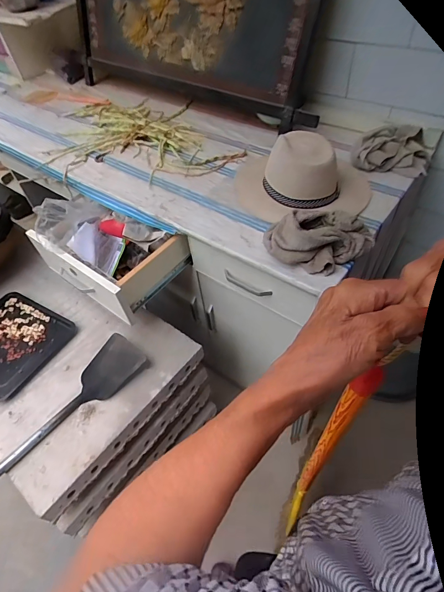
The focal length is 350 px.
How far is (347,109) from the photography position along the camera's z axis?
108.4 centimetres

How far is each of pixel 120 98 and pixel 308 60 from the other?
0.790m

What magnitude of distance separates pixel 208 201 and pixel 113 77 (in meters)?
0.836

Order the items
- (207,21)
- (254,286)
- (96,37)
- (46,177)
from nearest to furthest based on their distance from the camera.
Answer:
(254,286) < (207,21) < (46,177) < (96,37)

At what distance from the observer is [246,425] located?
224 mm

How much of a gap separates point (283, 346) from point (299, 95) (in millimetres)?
713

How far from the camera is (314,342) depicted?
0.227m

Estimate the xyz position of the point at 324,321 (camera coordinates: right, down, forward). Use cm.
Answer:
(6.9, 1.7, 23.2)

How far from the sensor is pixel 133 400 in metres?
0.815

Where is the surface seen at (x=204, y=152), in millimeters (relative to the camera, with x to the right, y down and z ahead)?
(-51, -422, 1018)

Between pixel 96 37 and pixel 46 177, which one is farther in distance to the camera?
pixel 96 37

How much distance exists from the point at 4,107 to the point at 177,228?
1069 mm

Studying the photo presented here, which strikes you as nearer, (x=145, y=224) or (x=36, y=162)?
(x=145, y=224)

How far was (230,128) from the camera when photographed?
111.6cm

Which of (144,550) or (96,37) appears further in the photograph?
(96,37)

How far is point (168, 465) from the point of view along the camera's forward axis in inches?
8.96

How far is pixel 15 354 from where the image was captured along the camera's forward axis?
2.984 feet

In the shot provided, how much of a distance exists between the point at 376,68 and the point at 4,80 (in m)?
1.534

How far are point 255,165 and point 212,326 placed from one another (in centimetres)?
51.9

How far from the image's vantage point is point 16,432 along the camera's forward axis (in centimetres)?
77.7

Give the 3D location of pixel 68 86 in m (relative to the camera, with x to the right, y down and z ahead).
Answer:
(-0.626, -0.856, 1.407)

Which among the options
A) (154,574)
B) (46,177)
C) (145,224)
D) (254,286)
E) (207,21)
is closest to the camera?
(154,574)

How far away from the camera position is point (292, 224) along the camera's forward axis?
0.683 metres
